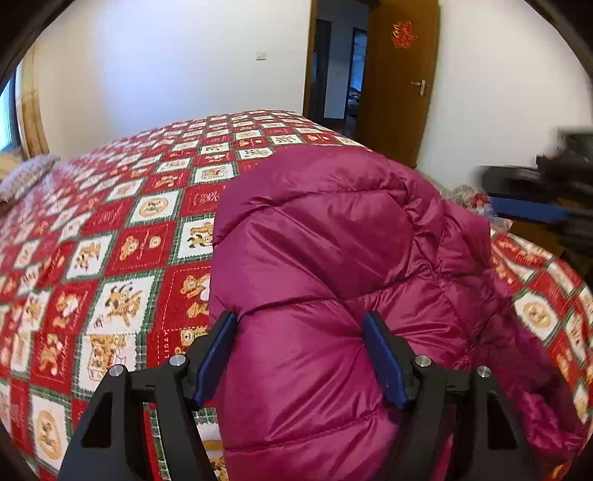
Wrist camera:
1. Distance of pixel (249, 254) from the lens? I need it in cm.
Pixel (249, 254) sits about 12.6 cm away.
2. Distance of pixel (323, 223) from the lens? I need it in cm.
Pixel (323, 223) sits about 12.8 cm away.
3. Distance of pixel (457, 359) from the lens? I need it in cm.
Pixel (457, 359) sits about 9.8 cm away.
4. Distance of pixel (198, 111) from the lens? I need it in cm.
Pixel (198, 111) sits about 161.5 cm away.
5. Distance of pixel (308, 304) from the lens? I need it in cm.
Pixel (308, 304) sits about 10.6 cm away.
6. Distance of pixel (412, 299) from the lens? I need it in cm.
Pixel (412, 299) sits about 12.3 cm away.
